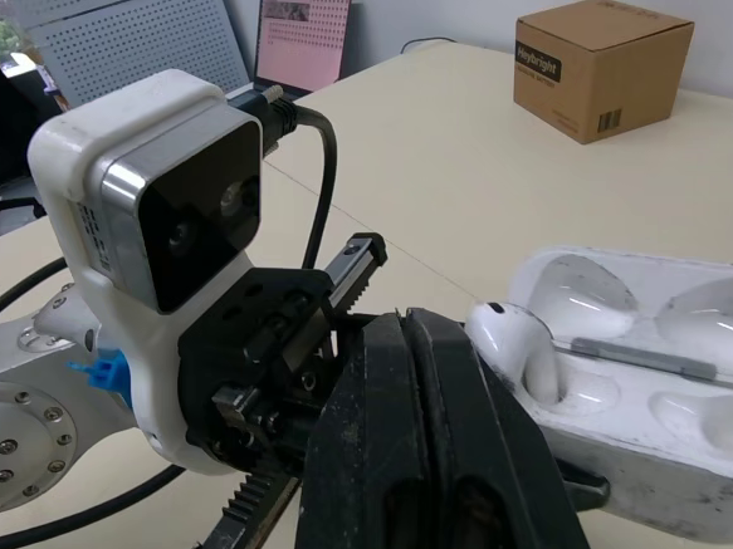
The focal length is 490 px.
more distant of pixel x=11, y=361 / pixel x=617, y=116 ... pixel x=617, y=116
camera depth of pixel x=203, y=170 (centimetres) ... 10.9
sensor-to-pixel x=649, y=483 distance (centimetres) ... 8.1
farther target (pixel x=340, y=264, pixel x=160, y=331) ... pixel x=340, y=264
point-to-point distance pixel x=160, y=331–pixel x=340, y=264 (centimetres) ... 6.2
